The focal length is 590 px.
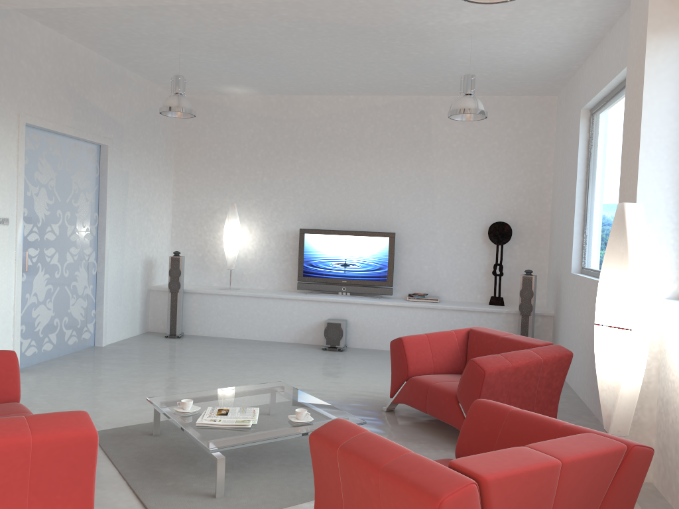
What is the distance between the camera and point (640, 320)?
11.1ft

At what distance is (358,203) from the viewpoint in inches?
332

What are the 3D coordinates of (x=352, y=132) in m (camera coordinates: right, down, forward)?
(0.19, -1.74, 8.42)

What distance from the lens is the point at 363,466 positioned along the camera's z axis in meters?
2.25

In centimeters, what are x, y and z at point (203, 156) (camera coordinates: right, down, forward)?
(-205, -147, 883)

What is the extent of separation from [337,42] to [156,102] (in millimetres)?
3395

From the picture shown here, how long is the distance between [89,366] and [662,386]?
17.5 feet

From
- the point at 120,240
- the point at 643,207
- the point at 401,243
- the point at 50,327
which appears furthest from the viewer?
the point at 401,243

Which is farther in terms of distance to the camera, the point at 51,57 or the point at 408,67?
the point at 408,67

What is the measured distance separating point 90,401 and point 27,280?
180 cm

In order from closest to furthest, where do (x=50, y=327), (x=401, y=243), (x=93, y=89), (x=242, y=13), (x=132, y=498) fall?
(x=132, y=498), (x=242, y=13), (x=50, y=327), (x=93, y=89), (x=401, y=243)

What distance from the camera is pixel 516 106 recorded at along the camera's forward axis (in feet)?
26.3

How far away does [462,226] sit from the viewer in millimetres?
8189

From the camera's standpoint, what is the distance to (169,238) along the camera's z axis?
8.90 metres

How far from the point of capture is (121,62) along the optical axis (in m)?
7.22

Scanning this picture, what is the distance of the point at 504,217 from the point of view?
808 centimetres

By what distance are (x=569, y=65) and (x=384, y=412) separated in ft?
14.2

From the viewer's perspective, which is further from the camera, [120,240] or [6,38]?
[120,240]

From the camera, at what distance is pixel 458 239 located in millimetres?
8206

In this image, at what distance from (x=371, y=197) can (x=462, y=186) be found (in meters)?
1.28

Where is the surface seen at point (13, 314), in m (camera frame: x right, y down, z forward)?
(-3.18, 0.59, 5.74)

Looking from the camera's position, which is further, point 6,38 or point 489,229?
point 489,229

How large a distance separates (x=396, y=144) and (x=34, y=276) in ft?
16.0
